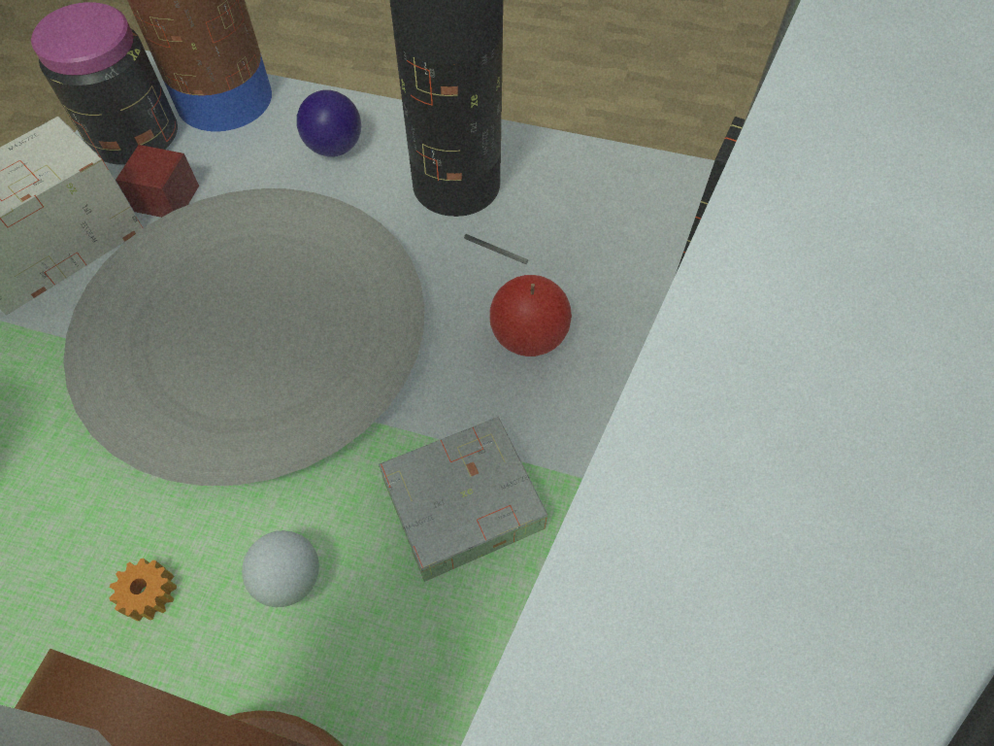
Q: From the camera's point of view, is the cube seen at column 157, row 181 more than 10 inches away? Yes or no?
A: Yes
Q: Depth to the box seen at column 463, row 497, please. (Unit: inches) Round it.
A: 19 inches
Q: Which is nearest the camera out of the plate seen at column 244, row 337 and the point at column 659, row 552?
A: The point at column 659, row 552
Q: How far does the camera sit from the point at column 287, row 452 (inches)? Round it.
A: 20 inches
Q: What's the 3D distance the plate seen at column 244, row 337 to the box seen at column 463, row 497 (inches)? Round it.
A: 9 inches
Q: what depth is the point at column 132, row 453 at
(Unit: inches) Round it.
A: 20 inches
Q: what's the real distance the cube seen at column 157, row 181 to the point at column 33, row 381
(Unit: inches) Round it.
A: 7 inches
